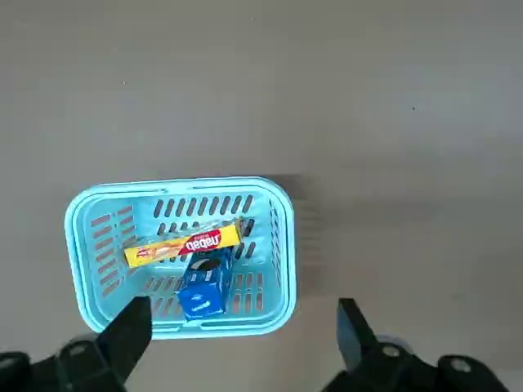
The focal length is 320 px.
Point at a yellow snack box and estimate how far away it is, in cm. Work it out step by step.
Location: (215, 234)
Endpoints: (125, 255), (240, 230)
Apparent size = sqrt((240 - 125)^2 + (255 - 230)^2) = 118 px
Actual size: about 20.1 cm
Depth = focal length * actual size / apparent size = 320 * 20.1 / 118 = 54.5 cm
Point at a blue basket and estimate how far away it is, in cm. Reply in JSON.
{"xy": [108, 216], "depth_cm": 51.9}
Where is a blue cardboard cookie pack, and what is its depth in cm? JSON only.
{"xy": [202, 293], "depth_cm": 46.5}
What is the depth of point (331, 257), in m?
0.64
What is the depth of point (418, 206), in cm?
61.8
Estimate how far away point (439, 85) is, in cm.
57.7
